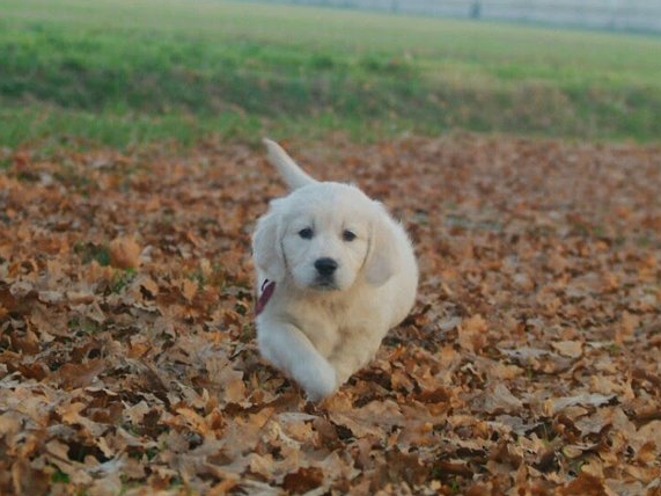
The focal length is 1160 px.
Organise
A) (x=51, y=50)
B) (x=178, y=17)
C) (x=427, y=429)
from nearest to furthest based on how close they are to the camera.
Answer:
(x=427, y=429)
(x=51, y=50)
(x=178, y=17)

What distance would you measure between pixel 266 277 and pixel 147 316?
3.21ft

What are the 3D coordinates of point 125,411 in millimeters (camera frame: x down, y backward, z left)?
(610, -4331, 762)

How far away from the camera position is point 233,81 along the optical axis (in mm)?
21951

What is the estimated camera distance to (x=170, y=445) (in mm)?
4018

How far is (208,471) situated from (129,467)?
255mm

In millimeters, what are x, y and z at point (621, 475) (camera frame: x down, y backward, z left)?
(839, -4261, -1072)

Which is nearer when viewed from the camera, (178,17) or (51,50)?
(51,50)

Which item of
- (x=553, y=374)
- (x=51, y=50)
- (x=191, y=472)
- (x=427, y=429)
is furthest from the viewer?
(x=51, y=50)

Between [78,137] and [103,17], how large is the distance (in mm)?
24124

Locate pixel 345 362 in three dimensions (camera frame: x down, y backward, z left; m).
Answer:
(0.52, -5.26, -0.07)

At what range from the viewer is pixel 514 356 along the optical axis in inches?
246

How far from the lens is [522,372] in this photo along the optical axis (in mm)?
5964

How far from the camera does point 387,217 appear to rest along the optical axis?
5.53 metres

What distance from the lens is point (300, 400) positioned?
16.0 feet

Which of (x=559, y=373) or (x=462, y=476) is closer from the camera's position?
(x=462, y=476)

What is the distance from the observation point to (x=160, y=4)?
5571 cm

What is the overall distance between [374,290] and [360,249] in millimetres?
310

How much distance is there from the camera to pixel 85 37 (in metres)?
24.2

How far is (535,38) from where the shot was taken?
54.7 metres

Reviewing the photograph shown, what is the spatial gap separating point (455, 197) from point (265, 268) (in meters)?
7.70

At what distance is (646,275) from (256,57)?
1705 centimetres

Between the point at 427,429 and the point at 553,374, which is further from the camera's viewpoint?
the point at 553,374
